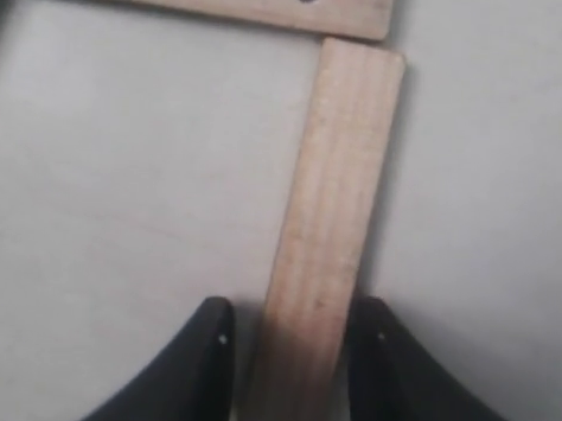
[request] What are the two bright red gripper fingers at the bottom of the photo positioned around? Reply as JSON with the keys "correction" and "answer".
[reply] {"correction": "The gripper fingers are black, not bright red.", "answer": "the long, narrow piece in the middle"}
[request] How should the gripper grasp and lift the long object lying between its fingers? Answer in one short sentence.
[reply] Close the fingers gently on its two long sides and lift it straight up, without knocking the piece at its far end.
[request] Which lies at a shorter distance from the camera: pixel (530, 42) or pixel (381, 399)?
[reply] Going with pixel (381, 399).
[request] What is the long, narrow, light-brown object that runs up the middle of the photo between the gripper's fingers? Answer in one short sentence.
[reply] It is a flat, plain wooden stick.
